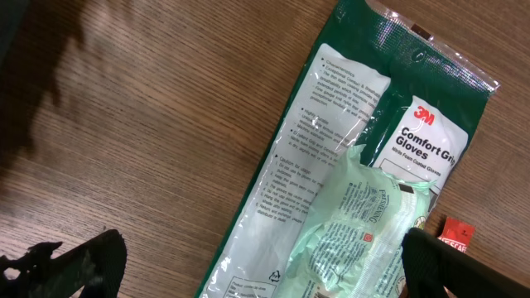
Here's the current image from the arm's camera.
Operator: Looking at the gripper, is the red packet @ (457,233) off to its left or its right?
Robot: Right
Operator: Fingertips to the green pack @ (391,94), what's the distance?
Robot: 13.4 cm
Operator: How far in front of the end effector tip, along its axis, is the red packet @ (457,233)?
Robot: 8.2 cm
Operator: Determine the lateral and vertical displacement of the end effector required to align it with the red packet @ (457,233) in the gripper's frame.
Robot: 14.5 cm right, 7.3 cm down
